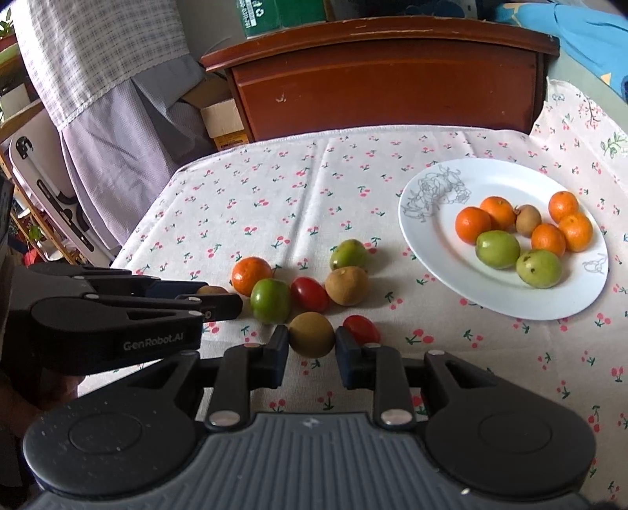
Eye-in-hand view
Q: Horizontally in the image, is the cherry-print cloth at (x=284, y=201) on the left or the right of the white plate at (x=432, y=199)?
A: left
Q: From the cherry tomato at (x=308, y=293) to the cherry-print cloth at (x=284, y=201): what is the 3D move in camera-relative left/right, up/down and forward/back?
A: left by 2.6 cm; up by 8.7 cm; forward by 10.9 cm
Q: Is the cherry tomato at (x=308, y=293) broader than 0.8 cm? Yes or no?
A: yes
